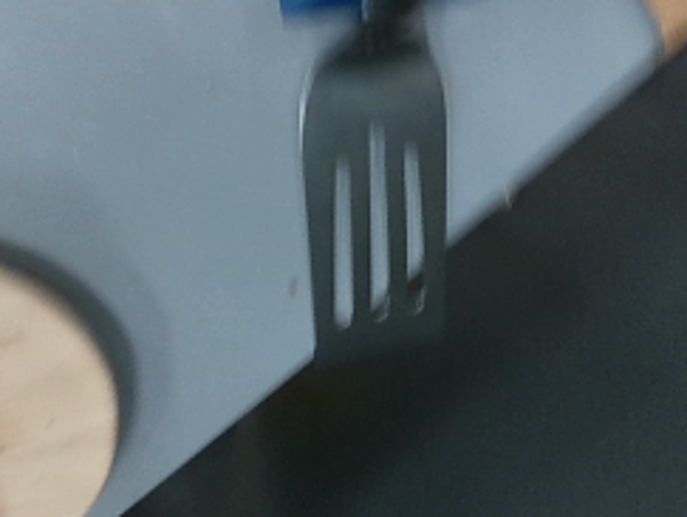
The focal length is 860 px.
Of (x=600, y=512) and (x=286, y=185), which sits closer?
(x=286, y=185)

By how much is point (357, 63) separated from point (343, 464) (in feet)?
0.901

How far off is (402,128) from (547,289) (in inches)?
9.53

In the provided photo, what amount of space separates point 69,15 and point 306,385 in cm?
34.8

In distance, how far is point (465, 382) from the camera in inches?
17.48

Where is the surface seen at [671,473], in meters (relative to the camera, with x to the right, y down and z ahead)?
(0.127, 0.083, 0.342)

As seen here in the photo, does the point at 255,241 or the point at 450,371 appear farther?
the point at 450,371

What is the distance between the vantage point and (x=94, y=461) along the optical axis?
23.7 cm

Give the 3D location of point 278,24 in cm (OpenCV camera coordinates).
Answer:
(-1.7, -6.0, 22.0)

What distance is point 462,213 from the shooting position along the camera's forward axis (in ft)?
0.846

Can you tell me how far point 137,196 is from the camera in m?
0.229

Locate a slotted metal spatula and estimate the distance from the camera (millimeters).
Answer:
[380, 199], 248 millimeters

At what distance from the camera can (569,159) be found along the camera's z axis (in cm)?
52.7

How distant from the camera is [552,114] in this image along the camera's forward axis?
0.827 feet

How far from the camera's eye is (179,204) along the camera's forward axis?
0.233 meters

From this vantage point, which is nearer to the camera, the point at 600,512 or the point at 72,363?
the point at 72,363

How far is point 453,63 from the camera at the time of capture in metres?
0.237
